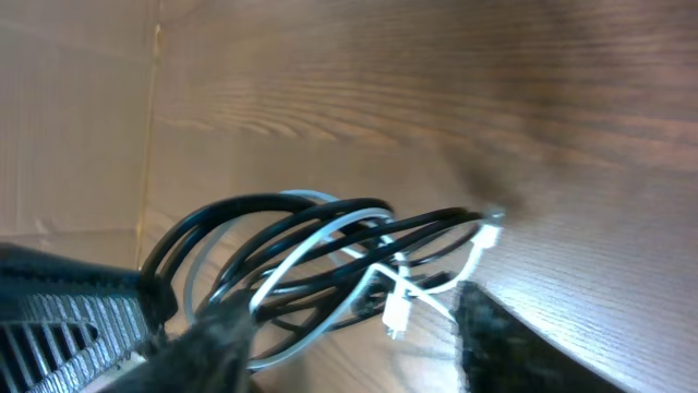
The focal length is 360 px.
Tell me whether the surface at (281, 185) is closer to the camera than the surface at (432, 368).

No

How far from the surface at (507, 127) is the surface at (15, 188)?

About 831 mm

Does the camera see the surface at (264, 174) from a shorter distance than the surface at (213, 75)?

Yes

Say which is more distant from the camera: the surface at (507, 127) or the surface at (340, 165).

The surface at (340, 165)

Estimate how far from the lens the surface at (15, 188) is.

About 652 mm

